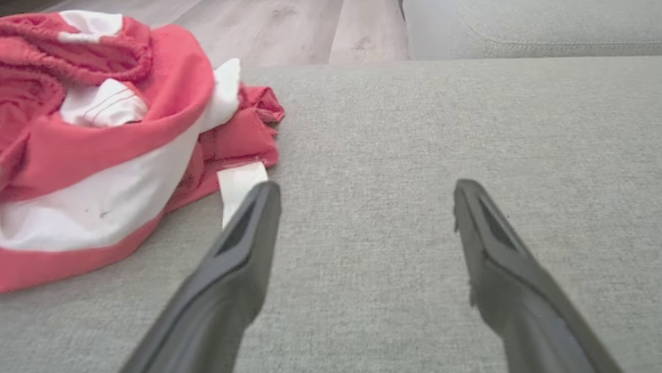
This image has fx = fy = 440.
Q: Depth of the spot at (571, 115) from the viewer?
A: 11.1 inches
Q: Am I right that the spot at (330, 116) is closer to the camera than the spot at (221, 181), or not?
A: no
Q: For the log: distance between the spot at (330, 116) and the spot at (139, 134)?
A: 5.7 inches
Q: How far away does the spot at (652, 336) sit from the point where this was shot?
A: 6.2 inches
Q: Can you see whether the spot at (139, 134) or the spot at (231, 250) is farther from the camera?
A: the spot at (139, 134)
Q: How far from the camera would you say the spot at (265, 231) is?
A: 3.7 inches
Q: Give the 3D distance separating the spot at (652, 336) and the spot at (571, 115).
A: 6.6 inches
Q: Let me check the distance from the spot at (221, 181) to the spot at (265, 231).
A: 5.9 inches
